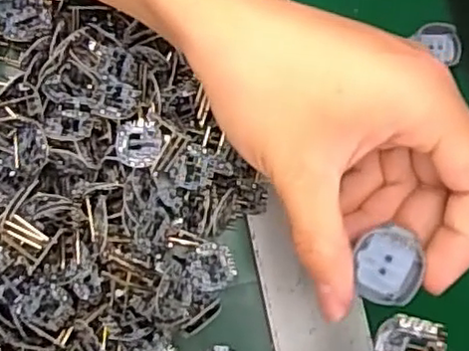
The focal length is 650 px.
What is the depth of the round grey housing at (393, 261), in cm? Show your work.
Edge pixels: (388, 225), (388, 307)
Actual size ≈ 3.0 cm
Apparent size = 307 - 225 = 82 px
Depth = focal length × actual size / apparent size = 650 × 3.0 / 82 = 23.8 cm
